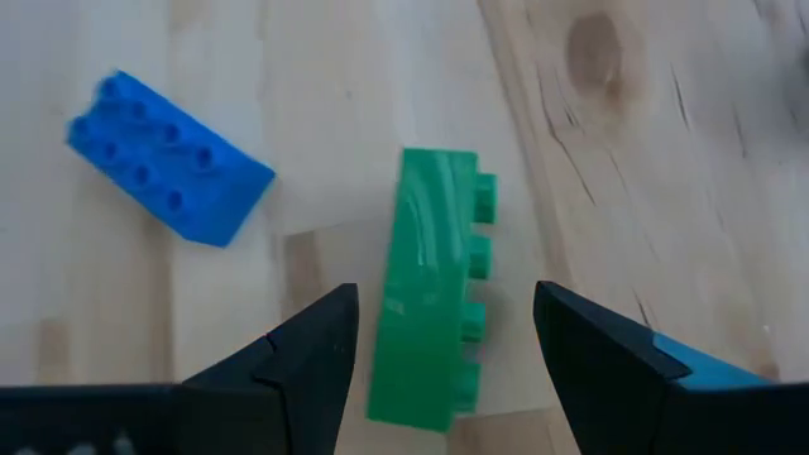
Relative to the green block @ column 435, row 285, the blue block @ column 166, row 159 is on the left in the image.
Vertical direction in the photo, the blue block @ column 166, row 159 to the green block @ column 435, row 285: down.
